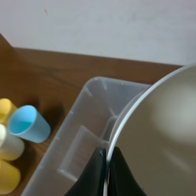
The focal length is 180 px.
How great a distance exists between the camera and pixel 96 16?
1.468 ft

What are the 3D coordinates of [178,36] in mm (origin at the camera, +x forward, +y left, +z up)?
(386, -182, 137)

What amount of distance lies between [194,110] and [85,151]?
0.258 m

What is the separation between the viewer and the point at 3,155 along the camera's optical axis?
1.359ft

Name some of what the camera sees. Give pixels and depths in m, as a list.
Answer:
- cream bowl [194,125]: 0.135 m

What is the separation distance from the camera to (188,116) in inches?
5.23

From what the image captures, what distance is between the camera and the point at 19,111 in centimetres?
43.9

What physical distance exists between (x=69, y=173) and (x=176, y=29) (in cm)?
36.6

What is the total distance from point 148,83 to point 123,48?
12.7 centimetres

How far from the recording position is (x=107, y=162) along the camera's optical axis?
7.9 centimetres

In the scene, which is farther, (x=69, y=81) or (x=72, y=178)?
(x=69, y=81)

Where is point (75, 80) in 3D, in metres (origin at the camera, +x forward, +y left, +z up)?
(0.551, 0.067, 0.055)

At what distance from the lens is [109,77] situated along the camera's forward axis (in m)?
0.514

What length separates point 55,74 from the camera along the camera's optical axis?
599mm

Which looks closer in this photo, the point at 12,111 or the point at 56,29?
the point at 12,111

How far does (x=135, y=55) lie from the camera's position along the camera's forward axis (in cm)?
50.0

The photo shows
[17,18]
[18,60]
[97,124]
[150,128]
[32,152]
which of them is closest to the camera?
[150,128]
